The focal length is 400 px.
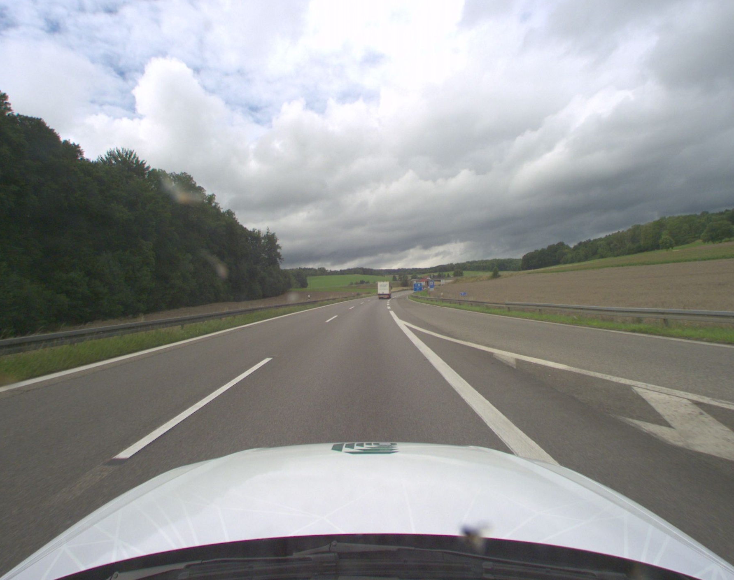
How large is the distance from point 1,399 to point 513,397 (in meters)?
7.72

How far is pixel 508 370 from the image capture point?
25.6 feet

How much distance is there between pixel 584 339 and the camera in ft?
39.3

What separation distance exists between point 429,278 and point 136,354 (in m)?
44.5

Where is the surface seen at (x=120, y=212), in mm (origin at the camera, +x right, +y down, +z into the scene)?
(-41813, -12913, 66874)

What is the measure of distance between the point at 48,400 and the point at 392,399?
5.11 m

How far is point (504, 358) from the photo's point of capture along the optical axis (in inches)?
353

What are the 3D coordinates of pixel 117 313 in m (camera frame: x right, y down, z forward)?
(-41.11, 3.90, 64.84)

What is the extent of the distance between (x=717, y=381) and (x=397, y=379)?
4.98 metres

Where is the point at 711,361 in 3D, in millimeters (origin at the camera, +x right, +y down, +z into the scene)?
(6798, 1400, 8026)

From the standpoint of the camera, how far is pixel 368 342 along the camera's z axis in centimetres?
1217

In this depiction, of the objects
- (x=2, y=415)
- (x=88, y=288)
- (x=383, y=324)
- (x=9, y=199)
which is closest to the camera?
(x=2, y=415)

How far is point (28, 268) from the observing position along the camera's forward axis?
52026 mm

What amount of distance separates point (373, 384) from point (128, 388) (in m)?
4.05

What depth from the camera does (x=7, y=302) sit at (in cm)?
4335

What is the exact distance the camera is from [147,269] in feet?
233

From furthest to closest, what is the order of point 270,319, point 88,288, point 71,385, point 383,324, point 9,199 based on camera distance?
point 88,288 → point 9,199 → point 270,319 → point 383,324 → point 71,385

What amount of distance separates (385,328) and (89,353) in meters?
10.8

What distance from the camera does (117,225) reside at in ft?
217

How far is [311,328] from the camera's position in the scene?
1769 centimetres

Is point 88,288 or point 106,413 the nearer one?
point 106,413

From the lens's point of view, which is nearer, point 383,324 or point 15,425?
point 15,425

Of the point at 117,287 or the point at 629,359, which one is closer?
the point at 629,359
